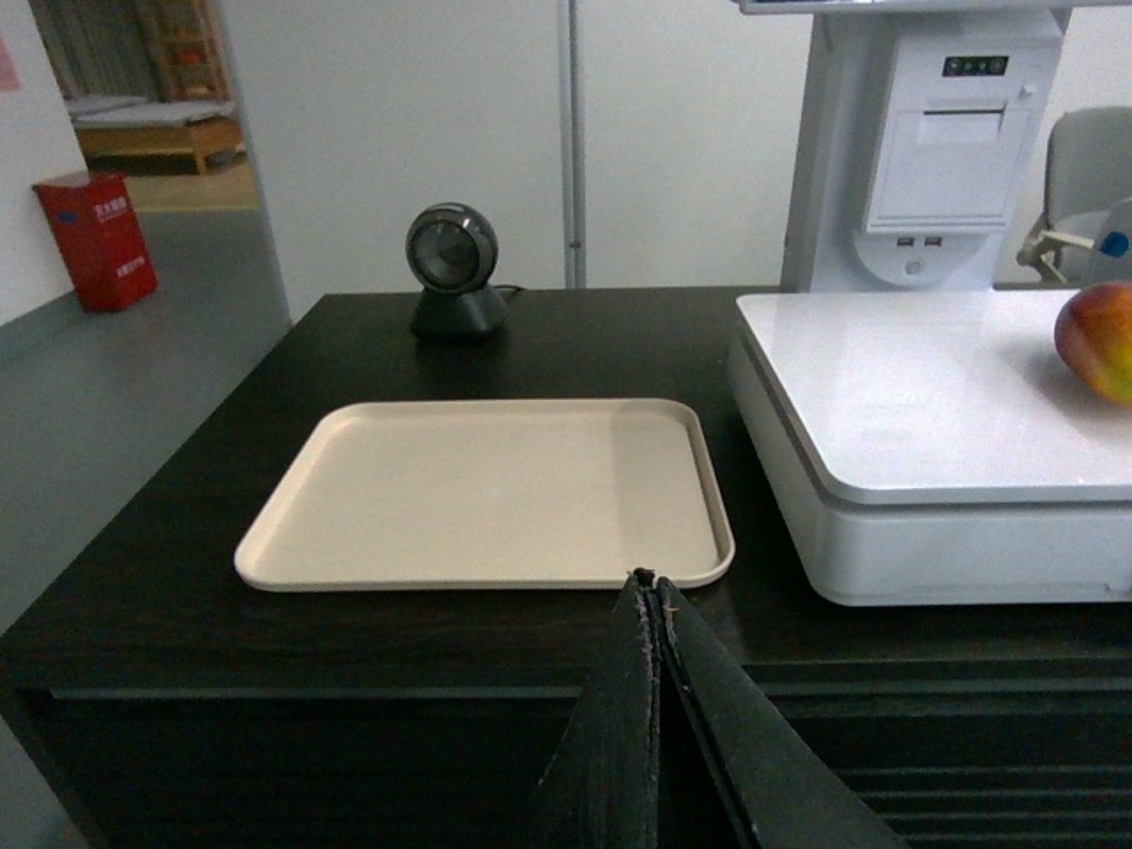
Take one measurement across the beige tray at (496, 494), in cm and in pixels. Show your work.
True span ≈ 30.0 cm
Edge pixels: (271, 496), (716, 493)
Apparent span = √((716 - 271)² + (496 - 493)²) = 445 px
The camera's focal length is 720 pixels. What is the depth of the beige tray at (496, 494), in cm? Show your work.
Depth = focal length · true span / apparent span = 720 · 30.0 / 445 = 48.5 cm
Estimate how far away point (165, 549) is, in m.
0.456
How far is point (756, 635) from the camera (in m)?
0.380
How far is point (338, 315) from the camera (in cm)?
80.1
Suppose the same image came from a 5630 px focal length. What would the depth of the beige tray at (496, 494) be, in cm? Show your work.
Depth = focal length · true span / apparent span = 5630 · 30.0 / 445 = 379.6 cm
